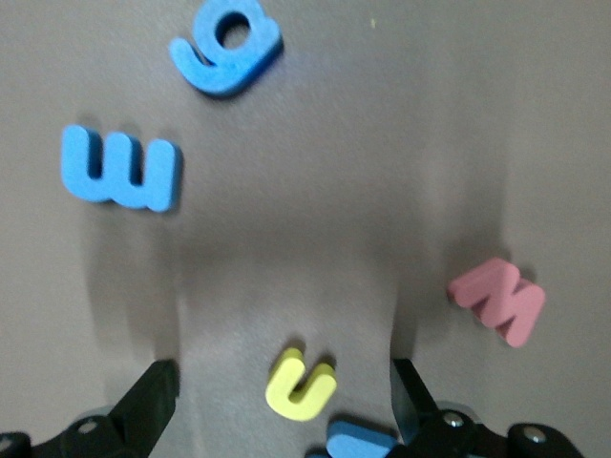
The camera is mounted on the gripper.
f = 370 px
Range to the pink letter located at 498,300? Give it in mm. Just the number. 139
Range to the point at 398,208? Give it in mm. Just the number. 139
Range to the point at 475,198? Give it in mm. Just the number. 139
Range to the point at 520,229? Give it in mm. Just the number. 143
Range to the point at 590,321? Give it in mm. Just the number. 153
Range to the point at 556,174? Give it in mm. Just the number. 139
